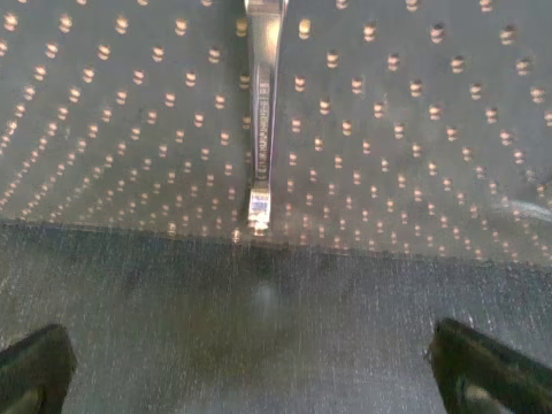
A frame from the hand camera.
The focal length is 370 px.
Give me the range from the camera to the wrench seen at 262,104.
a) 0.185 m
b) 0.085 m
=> a
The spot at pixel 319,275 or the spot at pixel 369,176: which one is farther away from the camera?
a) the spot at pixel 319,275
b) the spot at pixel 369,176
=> a
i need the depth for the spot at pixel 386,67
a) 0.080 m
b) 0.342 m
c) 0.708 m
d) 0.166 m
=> d
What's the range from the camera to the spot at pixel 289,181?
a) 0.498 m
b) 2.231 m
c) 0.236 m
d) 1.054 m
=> c
